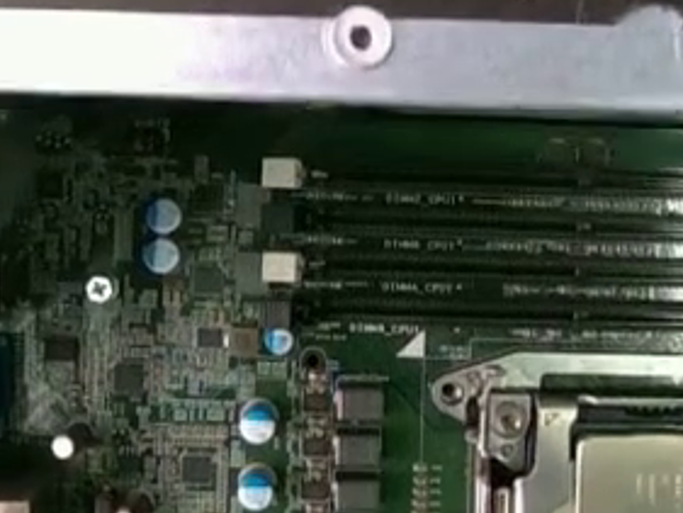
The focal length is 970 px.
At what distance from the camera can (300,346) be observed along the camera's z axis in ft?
0.744

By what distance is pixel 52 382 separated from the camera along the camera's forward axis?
224mm

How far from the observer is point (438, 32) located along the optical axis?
75mm

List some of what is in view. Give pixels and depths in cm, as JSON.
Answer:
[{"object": "cpu cover", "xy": [501, 468], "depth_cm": 22.8}]

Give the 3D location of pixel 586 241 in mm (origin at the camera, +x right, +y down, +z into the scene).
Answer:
(57, -4, 226)

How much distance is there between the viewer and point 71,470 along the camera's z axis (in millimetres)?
226

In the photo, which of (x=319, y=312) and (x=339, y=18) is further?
(x=319, y=312)

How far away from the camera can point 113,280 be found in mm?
223

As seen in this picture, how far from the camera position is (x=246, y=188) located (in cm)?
22.3

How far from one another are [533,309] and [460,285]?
0.018 metres

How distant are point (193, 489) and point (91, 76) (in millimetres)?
169

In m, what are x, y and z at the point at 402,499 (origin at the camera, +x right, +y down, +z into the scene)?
(0.014, 0.056, 0.231)

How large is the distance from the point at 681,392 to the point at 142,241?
0.129 m

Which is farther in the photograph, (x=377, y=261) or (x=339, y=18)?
(x=377, y=261)

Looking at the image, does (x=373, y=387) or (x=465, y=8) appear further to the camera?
(x=373, y=387)

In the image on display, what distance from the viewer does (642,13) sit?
7.5cm

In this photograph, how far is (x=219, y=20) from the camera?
0.242ft
